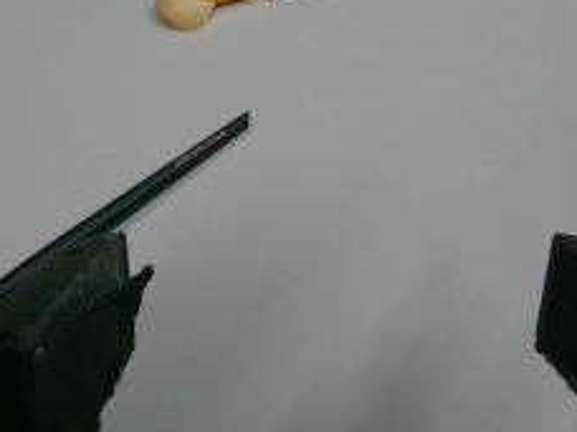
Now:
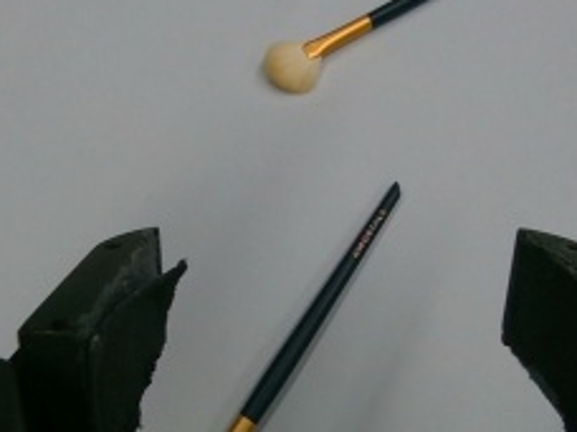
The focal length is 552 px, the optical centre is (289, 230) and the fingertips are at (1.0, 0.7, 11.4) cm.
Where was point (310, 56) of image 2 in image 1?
out of view
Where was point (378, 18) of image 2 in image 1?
out of view
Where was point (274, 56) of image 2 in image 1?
out of view
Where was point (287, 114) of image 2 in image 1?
[168, 47]
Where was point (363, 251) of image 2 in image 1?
[189, 163]
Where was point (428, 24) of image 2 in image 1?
out of view
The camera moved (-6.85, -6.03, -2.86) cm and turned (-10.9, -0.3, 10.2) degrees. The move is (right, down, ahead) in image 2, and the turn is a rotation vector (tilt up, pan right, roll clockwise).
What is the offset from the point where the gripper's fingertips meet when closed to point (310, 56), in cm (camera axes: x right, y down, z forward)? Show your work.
Same point in image 1: out of view, so can't triangulate
Estimated depth ≈ 25.1 cm
Right of the camera = (x - centre x) · depth / focal length = (310 - 289) · 25.1 / 552 = 1.0 cm
Down from the camera = (y - centre y) · depth / focal length = (56 - 230) · 25.1 / 552 = -7.9 cm
Offset = (right, down, depth) - fingertips = (1.0, -7.9, 25.1) - (1.0, 0.7, 11.4) = (0.0, -8.6, 13.7) cm
If I closed now, would that point be between the fingertips? no
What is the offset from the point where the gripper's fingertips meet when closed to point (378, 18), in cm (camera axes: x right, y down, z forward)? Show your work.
Same point in image 1: out of view, so can't triangulate
Estimated depth ≈ 25.9 cm
Right of the camera = (x - centre x) · depth / focal length = (378 - 289) · 25.9 / 552 = 4.2 cm
Down from the camera = (y - centre y) · depth / focal length = (18 - 230) · 25.9 / 552 = -9.9 cm
Offset = (right, down, depth) - fingertips = (4.2, -9.9, 25.9) - (1.0, 0.7, 11.4) = (3.2, -10.6, 14.5) cm
If I closed now, would that point be between the fingertips? no
